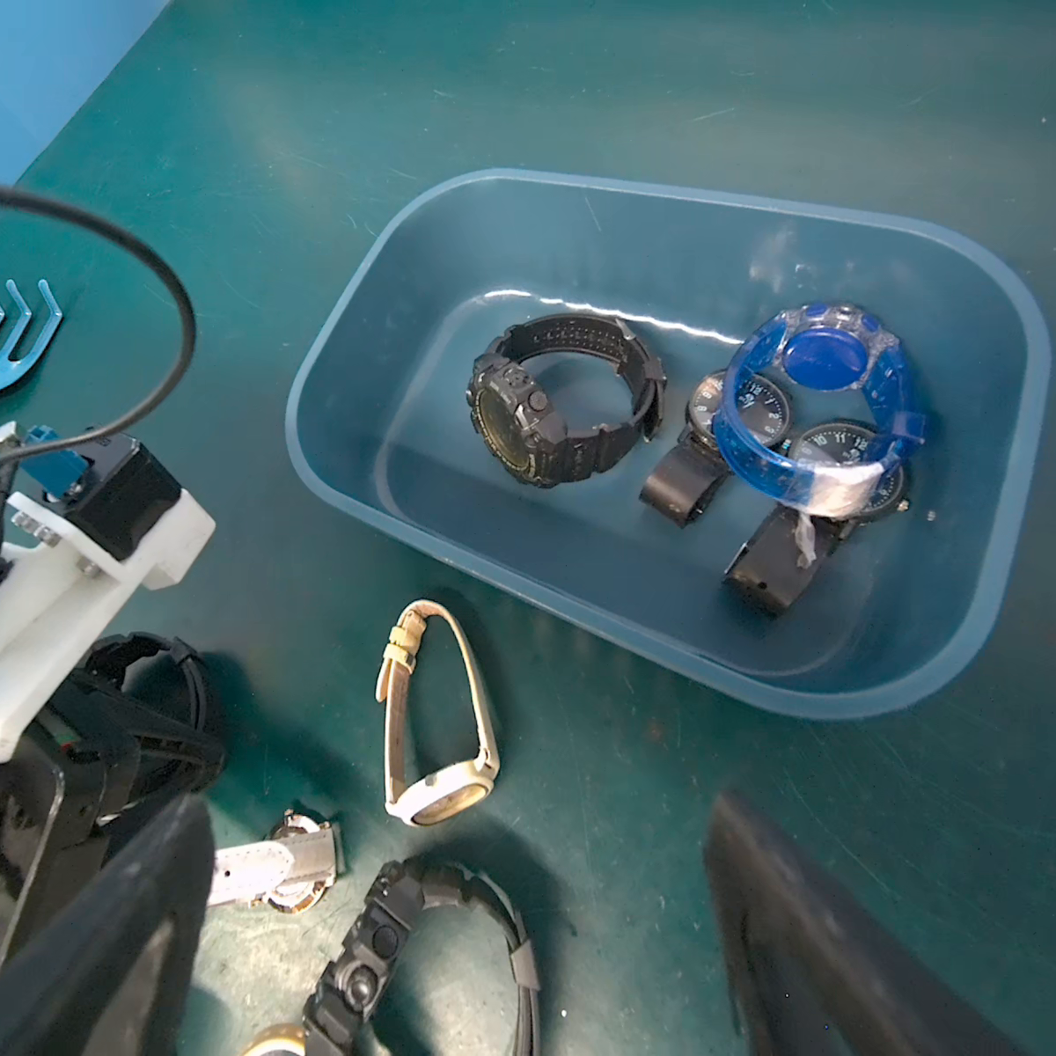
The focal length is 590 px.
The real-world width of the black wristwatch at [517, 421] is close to 8 cm.
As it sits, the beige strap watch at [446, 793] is 3 cm tall.
